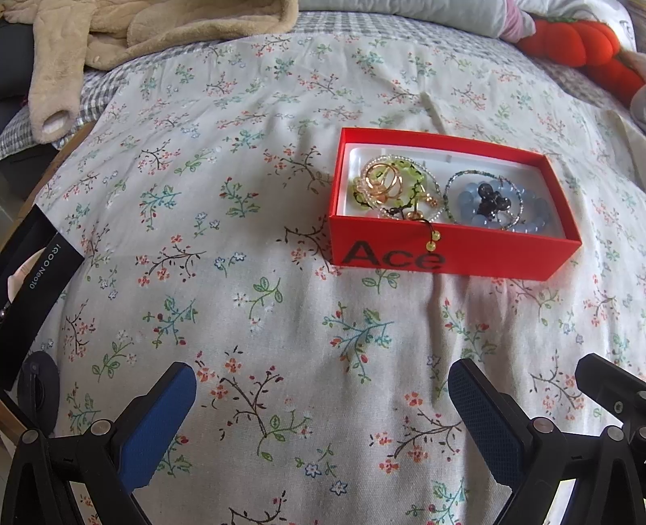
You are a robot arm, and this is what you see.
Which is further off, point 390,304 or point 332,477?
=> point 390,304
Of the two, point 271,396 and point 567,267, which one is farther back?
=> point 567,267
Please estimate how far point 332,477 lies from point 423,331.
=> 11.1 centimeters
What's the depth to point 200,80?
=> 39.3 centimeters
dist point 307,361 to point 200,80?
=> 47.6 centimeters
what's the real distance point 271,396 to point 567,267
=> 26.1 centimeters
